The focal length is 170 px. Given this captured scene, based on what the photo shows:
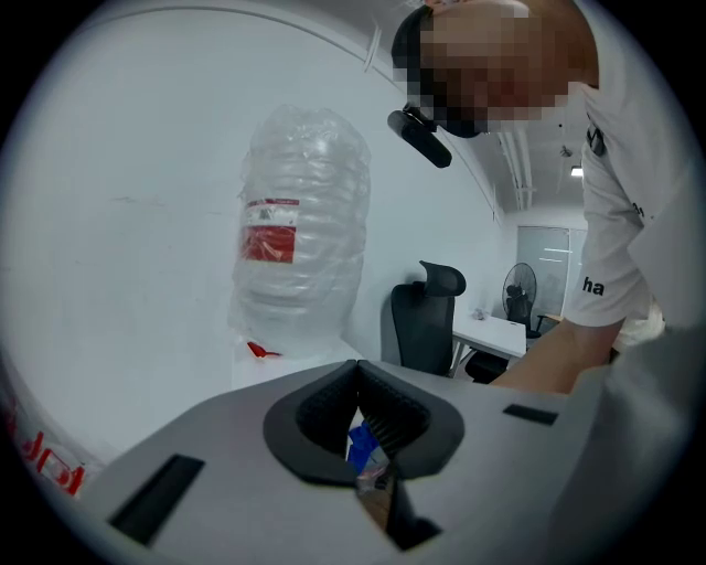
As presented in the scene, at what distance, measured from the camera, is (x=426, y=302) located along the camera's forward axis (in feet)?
2.517

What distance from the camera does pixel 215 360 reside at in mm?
344

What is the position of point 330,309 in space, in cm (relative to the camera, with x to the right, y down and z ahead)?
(-3.9, 5.0, 27.5)

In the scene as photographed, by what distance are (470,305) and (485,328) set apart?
0.637 m

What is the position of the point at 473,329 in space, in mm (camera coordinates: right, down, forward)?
(800, 331, 946)

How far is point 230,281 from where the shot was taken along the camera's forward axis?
0.359m

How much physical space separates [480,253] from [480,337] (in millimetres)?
1231

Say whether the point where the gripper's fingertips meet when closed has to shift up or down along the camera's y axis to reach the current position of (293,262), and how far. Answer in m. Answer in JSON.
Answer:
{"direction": "up", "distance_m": 0.079}

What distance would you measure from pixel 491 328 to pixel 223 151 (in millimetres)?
1664

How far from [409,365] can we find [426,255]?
0.574 meters

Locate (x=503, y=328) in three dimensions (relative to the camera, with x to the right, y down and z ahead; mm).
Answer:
(1173, 380, 1015)

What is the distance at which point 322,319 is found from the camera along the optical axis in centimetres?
27.3

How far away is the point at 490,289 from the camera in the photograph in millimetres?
2249

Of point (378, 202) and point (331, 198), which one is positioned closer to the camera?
point (331, 198)

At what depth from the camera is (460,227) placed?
45.45 inches

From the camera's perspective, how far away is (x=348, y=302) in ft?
1.001

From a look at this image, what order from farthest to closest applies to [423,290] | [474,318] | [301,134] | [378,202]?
[474,318] > [423,290] > [378,202] > [301,134]

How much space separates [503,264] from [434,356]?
154.08 inches

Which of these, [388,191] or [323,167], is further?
[388,191]

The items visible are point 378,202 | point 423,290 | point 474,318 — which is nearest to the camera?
point 378,202

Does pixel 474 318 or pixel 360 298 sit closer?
pixel 360 298

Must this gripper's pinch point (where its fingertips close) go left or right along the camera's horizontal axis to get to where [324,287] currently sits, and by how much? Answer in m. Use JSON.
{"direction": "left", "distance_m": 0.053}

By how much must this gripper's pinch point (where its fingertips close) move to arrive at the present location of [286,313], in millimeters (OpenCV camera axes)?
(-112, -1, 133)

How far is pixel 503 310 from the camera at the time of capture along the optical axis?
314.7 centimetres

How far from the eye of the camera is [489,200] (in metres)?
1.785

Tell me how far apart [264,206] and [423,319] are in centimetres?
74.9

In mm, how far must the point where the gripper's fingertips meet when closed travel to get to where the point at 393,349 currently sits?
777
